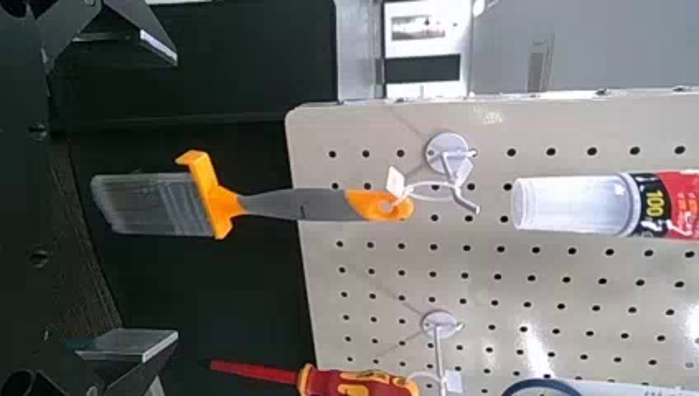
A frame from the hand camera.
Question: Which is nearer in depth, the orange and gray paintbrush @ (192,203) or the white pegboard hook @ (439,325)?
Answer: orange and gray paintbrush

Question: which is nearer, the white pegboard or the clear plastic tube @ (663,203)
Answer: clear plastic tube

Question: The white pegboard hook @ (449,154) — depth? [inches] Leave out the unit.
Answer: 11.1

